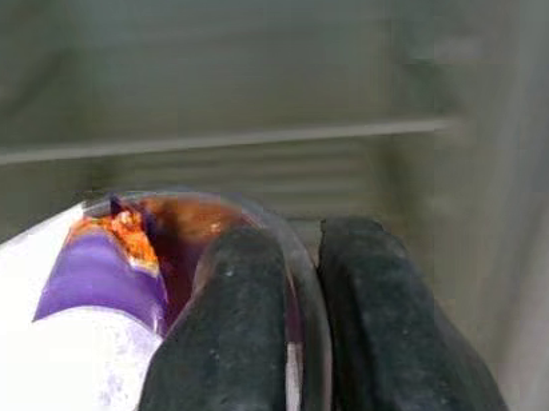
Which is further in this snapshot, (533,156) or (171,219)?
(533,156)

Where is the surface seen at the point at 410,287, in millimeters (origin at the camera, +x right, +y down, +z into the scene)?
(18, 11, 70)

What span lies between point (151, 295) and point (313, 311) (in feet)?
0.153

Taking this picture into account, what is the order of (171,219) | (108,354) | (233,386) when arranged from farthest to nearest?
(171,219) > (108,354) > (233,386)

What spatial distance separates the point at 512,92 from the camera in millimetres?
330

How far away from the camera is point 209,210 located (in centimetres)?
12.8

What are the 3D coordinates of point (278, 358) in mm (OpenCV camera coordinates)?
(0, 17, 61)

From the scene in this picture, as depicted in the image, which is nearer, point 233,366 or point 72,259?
point 233,366

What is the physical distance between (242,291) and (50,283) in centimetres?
7.2

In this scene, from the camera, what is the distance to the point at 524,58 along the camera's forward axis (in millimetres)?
311

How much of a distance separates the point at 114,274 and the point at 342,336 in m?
0.065

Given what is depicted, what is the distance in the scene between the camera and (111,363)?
102 millimetres

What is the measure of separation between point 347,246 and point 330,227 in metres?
0.011

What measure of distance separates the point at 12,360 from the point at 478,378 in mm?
94

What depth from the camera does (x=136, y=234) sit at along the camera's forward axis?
0.420ft

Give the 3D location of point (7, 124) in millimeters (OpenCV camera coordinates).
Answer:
(-224, -68, 441)

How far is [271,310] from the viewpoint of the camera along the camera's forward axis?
66 mm

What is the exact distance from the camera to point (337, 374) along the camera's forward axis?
75 millimetres

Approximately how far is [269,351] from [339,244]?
2.6 centimetres

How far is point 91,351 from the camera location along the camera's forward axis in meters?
0.106

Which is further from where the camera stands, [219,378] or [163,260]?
[163,260]

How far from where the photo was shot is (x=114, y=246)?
0.412ft

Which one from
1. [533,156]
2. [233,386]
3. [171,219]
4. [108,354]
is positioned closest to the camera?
[233,386]
